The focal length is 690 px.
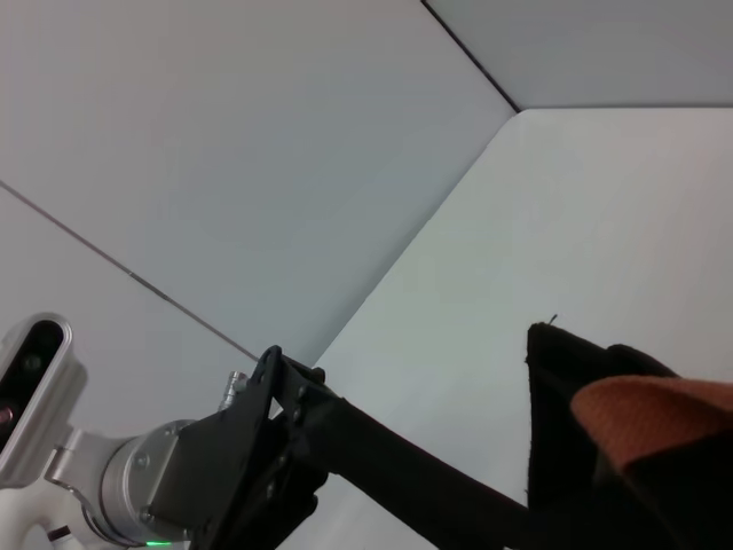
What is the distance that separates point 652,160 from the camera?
556 millimetres

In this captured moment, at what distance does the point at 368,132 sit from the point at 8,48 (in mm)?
346

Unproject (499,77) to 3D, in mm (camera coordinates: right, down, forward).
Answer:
(139, -221, 771)

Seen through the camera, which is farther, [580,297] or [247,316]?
[247,316]

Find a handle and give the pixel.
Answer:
[653, 418]

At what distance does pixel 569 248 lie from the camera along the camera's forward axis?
0.56m

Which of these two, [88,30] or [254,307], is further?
[254,307]

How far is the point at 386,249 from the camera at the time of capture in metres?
0.79

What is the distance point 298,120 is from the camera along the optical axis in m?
0.72

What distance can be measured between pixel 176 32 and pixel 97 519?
47.7 centimetres

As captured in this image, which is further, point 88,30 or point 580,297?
point 88,30

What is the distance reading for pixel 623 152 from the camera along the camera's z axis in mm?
590

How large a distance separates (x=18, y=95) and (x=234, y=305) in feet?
0.92

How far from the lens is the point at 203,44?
0.67 meters

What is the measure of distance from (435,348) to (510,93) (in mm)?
337

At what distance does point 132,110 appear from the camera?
0.66 m

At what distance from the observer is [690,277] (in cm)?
45.3

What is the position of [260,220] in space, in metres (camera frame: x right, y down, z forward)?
(-0.120, -0.059, 0.729)
